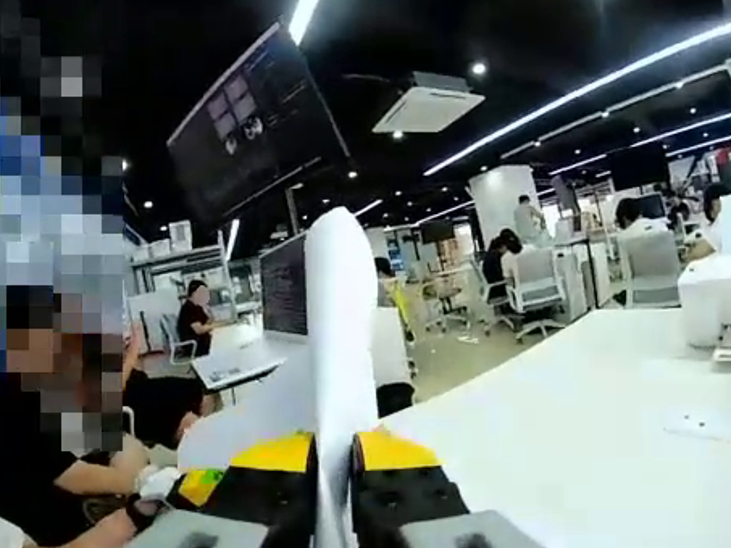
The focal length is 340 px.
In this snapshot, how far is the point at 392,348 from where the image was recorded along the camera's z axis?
206.9cm

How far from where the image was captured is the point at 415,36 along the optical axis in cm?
236.2

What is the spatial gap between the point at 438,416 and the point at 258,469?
545mm

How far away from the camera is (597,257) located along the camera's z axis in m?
3.389

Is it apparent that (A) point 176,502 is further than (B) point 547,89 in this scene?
No

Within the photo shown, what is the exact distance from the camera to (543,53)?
2615mm

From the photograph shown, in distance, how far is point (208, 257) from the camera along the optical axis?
14.343 feet

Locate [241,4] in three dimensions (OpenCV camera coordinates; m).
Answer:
(-0.757, -1.793, 1.592)

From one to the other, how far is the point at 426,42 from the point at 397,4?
1.985 ft

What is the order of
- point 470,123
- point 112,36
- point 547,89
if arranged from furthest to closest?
point 470,123, point 547,89, point 112,36

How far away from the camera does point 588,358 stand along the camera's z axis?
609 millimetres

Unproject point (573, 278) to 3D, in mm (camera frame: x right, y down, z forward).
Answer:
(2167, 30, 3051)

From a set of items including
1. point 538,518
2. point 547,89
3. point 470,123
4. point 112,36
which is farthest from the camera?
point 470,123

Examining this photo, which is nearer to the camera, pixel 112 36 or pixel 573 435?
pixel 573 435

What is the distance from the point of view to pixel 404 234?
18.532 ft

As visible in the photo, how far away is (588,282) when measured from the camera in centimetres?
313.6

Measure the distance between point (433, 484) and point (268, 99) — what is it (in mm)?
772

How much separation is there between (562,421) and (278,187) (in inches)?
29.21

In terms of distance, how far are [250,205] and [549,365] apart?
0.816m

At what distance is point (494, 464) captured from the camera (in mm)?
375

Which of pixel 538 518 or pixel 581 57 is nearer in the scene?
pixel 538 518

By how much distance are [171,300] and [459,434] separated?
413.9 centimetres

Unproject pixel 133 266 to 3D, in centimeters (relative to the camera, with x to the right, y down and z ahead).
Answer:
(-310.4, -11.4, 379.6)
